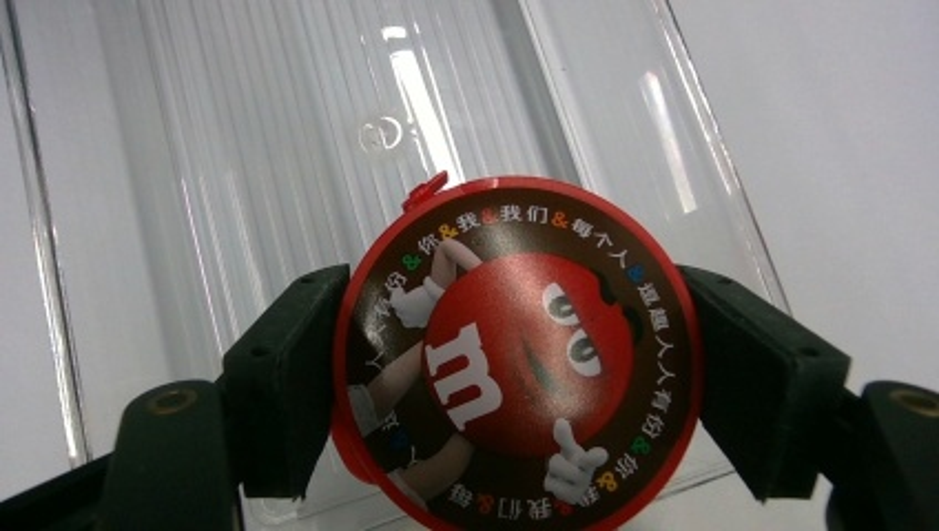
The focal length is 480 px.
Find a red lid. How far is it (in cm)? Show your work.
Position in the image: (519, 348)
Opposite edges: (335, 352), (698, 352)
Apparent size = 698 - 335 = 363 px
True size ≈ 6.3 cm
Distance = focal length * true size / apparent size = 480 * 6.3 / 363 = 8.3 cm
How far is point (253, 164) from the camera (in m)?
0.184
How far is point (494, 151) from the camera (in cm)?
19.5
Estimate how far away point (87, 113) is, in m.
0.181
